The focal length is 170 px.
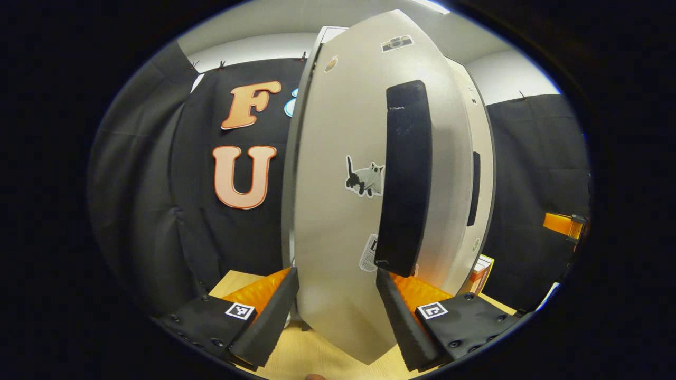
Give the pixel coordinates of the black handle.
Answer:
[404, 179]

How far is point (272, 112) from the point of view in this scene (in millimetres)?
658

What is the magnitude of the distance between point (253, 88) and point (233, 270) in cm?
110.9

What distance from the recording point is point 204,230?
64.9cm

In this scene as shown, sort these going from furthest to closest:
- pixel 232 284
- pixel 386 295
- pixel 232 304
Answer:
pixel 232 284 > pixel 386 295 > pixel 232 304

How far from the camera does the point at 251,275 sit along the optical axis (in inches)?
25.97

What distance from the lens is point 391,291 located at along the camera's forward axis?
94 mm

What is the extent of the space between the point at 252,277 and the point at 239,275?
0.223ft

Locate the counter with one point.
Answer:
(317,351)

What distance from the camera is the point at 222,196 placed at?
25.55 inches

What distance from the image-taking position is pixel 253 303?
0.073 meters

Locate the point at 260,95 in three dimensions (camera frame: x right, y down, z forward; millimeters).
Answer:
(-383, -554, 650)

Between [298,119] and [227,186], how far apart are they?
1.897 feet

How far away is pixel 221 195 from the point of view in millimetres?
648

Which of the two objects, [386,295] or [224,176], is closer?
[386,295]

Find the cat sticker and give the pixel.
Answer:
[365,178]

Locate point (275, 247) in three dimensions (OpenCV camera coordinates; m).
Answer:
(-0.282, 0.285, 0.697)

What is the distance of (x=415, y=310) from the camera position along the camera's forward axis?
65 millimetres

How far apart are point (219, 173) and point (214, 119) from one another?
13.46 inches

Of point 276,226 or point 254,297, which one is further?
point 276,226
